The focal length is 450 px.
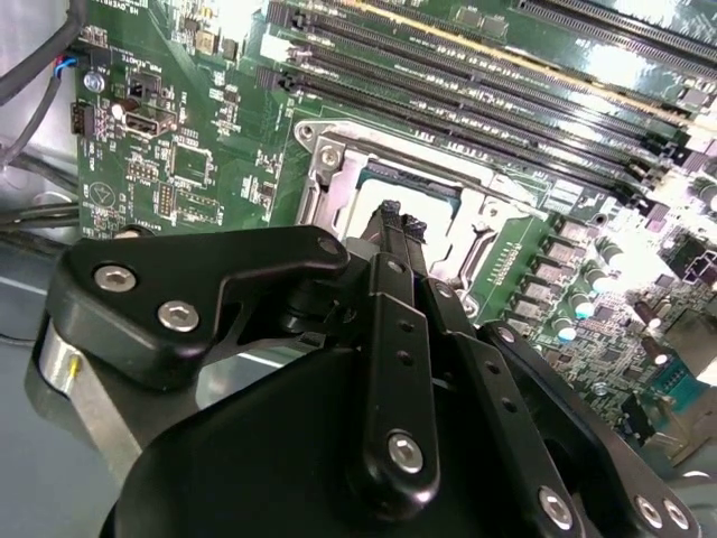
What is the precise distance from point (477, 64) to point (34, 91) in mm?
192

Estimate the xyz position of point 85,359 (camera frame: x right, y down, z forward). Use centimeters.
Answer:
(-4.3, 1.5, 6.9)

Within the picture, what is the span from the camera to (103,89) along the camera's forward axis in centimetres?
18.0

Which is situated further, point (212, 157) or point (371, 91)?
point (212, 157)

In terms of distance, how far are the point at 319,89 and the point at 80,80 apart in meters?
0.10

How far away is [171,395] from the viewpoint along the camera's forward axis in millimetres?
71

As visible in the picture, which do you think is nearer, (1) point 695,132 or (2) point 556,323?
(1) point 695,132

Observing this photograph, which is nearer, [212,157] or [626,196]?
[626,196]

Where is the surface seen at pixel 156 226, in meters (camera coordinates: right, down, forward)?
(-0.095, -0.019, 0.210)

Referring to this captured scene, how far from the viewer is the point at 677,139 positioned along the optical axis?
0.15m

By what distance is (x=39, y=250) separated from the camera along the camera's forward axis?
242 millimetres

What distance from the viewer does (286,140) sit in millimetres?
181

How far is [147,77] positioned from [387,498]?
7.06 inches

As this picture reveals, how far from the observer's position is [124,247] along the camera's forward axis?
0.08 metres

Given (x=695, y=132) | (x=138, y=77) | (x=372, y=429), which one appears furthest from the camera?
(x=138, y=77)

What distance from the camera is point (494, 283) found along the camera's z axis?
0.20 meters

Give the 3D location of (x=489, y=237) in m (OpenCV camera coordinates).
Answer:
(0.056, -0.013, 0.188)

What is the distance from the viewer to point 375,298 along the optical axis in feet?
0.32

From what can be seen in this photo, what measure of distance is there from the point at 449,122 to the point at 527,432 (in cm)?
12.3

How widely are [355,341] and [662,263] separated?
0.16m

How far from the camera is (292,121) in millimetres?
177

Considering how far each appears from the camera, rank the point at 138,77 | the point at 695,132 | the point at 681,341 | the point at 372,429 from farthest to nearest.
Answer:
the point at 681,341, the point at 138,77, the point at 695,132, the point at 372,429

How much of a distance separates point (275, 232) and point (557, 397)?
0.252ft
